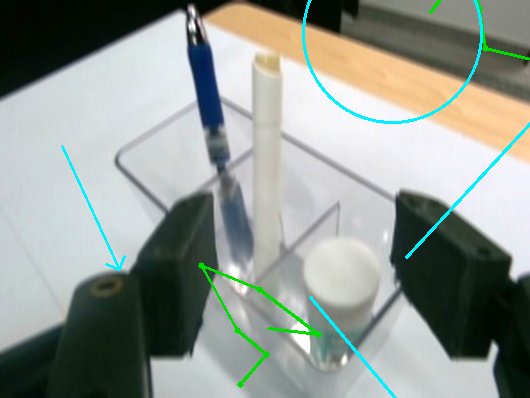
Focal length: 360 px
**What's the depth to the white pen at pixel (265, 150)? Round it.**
16 centimetres from the camera.

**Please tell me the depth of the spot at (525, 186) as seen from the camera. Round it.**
25 centimetres.

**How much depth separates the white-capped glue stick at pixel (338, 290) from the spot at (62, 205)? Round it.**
Looks like 18 centimetres.

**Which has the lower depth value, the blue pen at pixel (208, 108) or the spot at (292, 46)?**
That would be the blue pen at pixel (208, 108).

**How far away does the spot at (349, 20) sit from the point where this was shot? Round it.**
The spot at (349, 20) sits about 175 centimetres away.

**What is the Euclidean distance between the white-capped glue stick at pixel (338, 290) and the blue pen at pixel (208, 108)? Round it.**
Just about 11 centimetres.

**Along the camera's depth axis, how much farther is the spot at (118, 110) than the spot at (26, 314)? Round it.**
Just about 13 centimetres.

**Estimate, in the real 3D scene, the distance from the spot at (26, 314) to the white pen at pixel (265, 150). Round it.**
Estimated: 20 centimetres.

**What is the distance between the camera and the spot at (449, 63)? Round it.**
The depth is 144 centimetres.

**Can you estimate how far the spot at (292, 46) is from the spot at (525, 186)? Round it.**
It comes to 30 centimetres.

